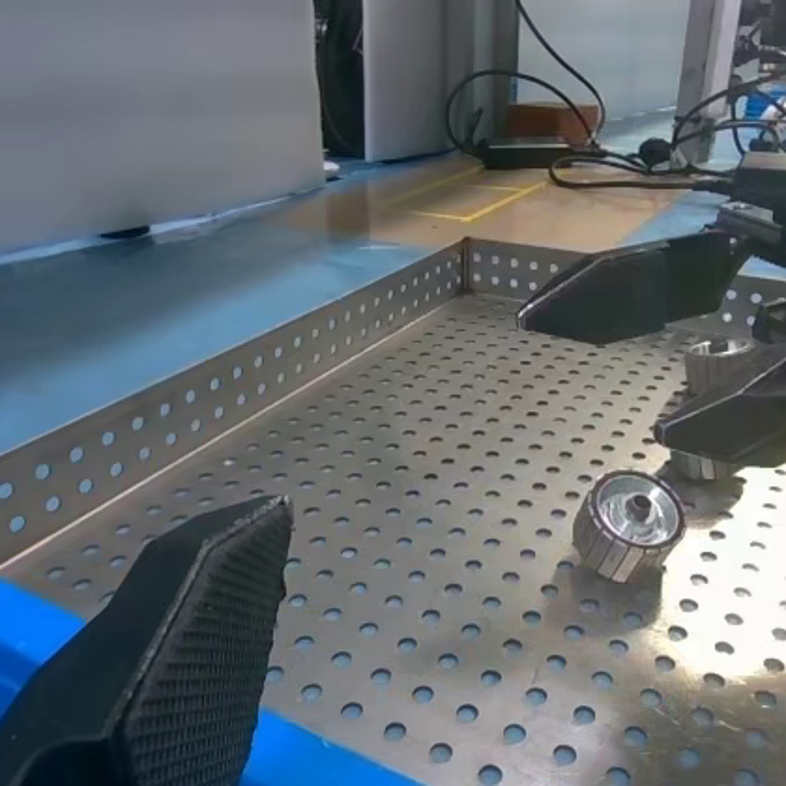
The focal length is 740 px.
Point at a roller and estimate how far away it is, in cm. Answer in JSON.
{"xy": [629, 526], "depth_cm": 25.5}
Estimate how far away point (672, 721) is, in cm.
20.0
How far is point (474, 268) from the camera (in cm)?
53.6
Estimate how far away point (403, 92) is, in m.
0.961
